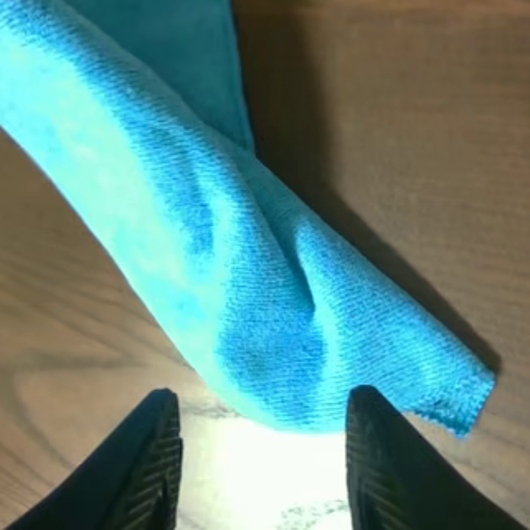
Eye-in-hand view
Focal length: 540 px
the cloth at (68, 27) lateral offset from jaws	6.9 centimetres to the left
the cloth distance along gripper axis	13.4 centimetres
